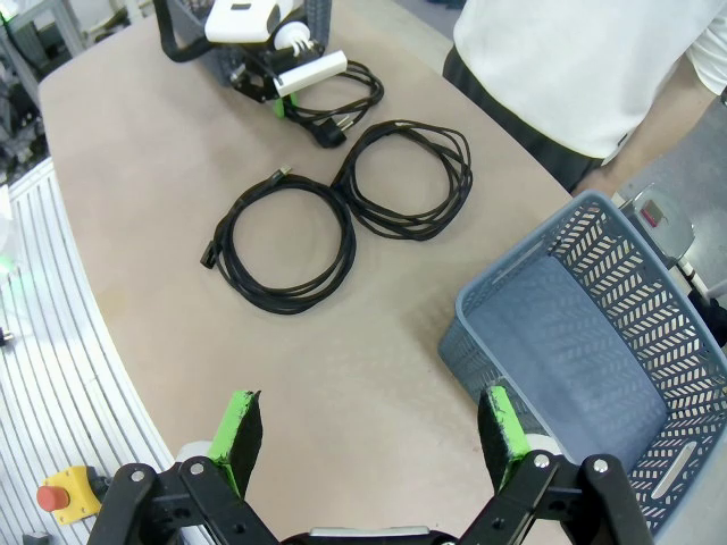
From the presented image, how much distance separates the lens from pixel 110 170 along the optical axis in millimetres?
504

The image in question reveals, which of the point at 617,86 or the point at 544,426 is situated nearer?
the point at 544,426

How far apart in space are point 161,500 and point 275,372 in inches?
13.41

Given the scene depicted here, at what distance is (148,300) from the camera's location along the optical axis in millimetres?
437

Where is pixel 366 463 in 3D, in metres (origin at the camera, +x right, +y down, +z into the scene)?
(0.002, 0.183, 0.385)

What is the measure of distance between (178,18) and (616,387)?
0.848 meters

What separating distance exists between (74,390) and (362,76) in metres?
0.674

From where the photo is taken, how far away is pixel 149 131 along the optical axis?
53.3cm

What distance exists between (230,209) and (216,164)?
0.080m

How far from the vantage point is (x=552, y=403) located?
0.413 m

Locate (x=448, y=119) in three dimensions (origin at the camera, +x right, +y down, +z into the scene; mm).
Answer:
(123, -239, 564)

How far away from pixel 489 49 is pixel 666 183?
1610 mm

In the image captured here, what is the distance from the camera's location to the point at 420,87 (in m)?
0.589

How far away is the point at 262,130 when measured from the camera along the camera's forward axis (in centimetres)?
53.9

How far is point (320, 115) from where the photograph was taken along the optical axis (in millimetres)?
529

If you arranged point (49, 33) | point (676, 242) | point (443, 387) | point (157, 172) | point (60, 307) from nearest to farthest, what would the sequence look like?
point (443, 387) → point (157, 172) → point (60, 307) → point (676, 242) → point (49, 33)

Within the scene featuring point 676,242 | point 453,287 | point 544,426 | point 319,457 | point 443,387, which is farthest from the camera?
point 676,242

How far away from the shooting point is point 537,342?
17.30 inches

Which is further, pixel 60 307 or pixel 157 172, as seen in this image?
pixel 60 307

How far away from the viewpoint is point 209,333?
428mm

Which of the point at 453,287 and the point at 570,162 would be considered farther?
the point at 570,162

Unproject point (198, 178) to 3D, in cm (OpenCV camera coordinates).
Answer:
(-22.0, -13.7, 50.2)

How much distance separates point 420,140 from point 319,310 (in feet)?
0.891
